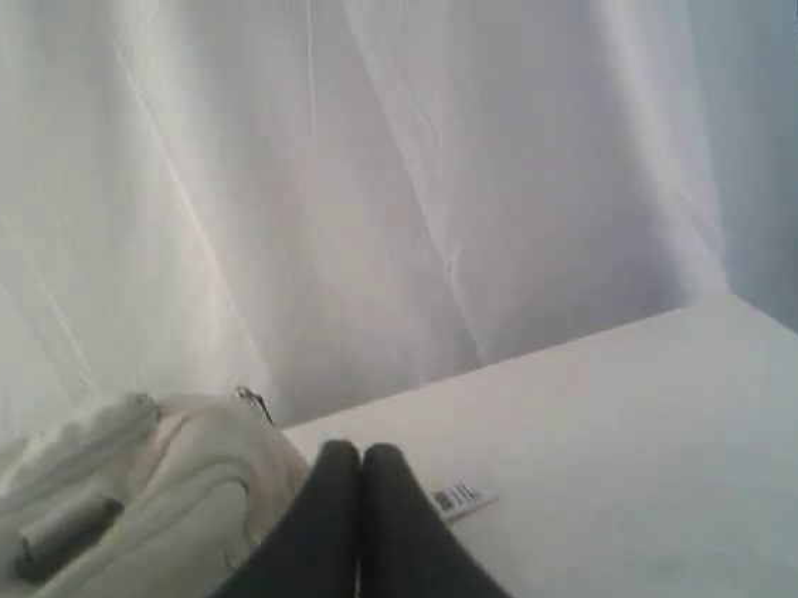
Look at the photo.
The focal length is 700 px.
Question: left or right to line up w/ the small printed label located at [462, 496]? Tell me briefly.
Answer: Going by the photo, right.

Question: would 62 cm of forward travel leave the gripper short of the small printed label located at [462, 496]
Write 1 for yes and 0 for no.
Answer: 0

